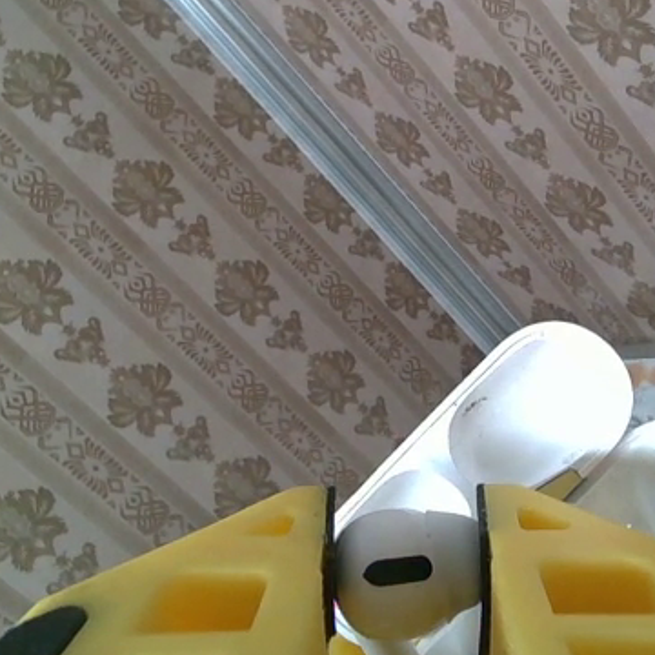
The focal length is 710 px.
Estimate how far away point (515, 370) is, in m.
0.106
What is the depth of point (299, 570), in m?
0.069
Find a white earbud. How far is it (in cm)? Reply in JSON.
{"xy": [410, 563], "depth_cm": 7.9}
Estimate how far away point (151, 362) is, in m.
0.663
